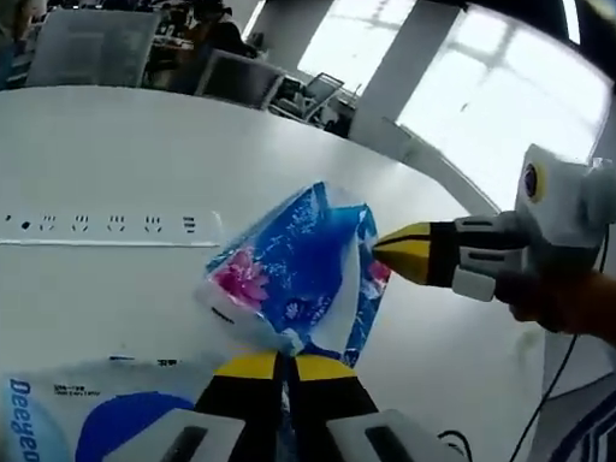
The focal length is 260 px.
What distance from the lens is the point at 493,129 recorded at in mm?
1710

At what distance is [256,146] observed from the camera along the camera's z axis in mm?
519

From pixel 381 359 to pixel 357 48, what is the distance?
153.60 inches

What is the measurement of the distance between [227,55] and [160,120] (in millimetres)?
656

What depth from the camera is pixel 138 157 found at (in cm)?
32.1

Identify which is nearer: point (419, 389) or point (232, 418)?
point (232, 418)

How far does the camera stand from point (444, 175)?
2.10 m

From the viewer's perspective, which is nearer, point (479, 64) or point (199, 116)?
point (199, 116)

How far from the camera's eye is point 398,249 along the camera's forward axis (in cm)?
16.8

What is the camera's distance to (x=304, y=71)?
12.388 ft

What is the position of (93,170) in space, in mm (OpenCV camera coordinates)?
(-297, -86, 254)

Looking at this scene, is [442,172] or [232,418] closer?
[232,418]

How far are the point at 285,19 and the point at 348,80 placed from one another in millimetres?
2735

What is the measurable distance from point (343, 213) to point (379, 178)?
1.978 feet

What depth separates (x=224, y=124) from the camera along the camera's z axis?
0.55 meters

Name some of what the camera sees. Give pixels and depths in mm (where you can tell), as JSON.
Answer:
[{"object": "thin cable", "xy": [544, 401]}, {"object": "white power strip", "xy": [105, 225], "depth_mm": 211}, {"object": "blue tissue pack", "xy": [291, 276], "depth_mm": 127}, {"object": "white table", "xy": [81, 132]}]

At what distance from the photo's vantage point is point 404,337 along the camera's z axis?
11.18 inches

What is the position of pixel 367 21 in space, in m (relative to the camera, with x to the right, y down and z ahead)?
(0.919, -3.072, 2.727)
